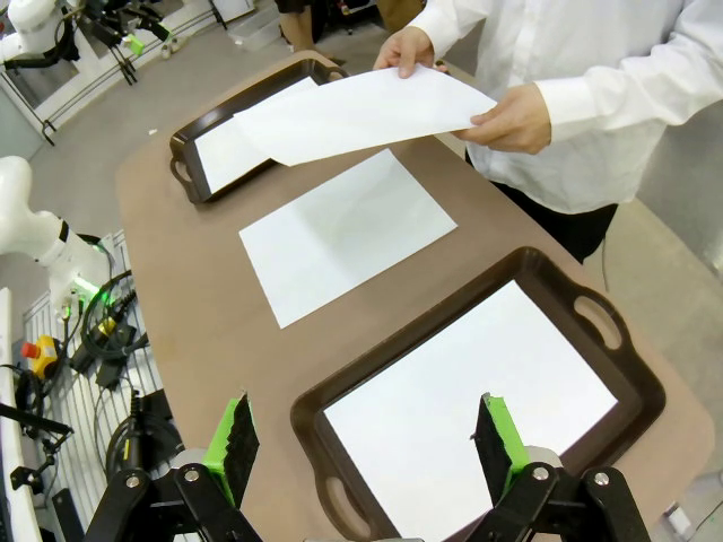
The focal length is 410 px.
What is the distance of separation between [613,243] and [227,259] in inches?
58.76

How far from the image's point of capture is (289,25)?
77.28 inches

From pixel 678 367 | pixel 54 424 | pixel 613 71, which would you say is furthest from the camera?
pixel 678 367

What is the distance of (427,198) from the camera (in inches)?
24.47

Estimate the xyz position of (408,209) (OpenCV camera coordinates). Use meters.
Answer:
(0.068, -0.111, 0.618)

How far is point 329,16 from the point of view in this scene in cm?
261.8

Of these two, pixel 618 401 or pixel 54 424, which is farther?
pixel 54 424

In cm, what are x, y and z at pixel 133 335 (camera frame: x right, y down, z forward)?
(-49.8, 11.7, 78.5)

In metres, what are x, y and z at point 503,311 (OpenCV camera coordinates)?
(0.178, 0.037, 0.501)

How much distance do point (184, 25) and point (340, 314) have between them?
4104 millimetres

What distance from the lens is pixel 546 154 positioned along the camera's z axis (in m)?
0.597

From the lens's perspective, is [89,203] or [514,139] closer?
[514,139]

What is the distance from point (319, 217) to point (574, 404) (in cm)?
46.2

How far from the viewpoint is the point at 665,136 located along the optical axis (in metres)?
1.673

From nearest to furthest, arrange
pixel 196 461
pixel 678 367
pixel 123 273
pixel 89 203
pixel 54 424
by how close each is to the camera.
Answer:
pixel 196 461
pixel 54 424
pixel 123 273
pixel 678 367
pixel 89 203

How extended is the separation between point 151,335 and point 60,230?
0.405 meters

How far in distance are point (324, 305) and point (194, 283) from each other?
0.236 meters

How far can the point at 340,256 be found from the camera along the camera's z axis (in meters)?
0.601

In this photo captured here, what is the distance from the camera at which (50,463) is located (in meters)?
0.610

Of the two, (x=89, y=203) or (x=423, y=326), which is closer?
(x=423, y=326)

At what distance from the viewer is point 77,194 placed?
2451 millimetres

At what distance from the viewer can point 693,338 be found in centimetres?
120.8

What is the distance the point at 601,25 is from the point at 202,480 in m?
0.606
